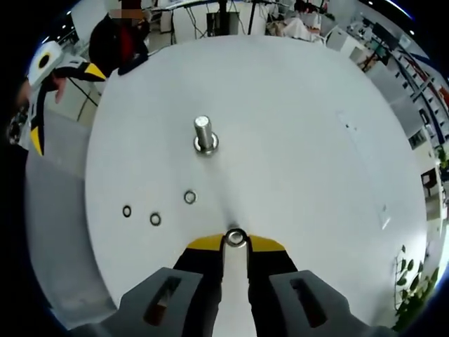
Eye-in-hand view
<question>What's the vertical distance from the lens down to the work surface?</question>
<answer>around 20.0 cm</answer>
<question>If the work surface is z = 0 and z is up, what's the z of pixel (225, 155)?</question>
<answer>around 0.0 cm</answer>
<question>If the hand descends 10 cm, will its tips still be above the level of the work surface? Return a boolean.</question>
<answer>false</answer>
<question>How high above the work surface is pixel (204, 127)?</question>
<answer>around 6.5 cm</answer>
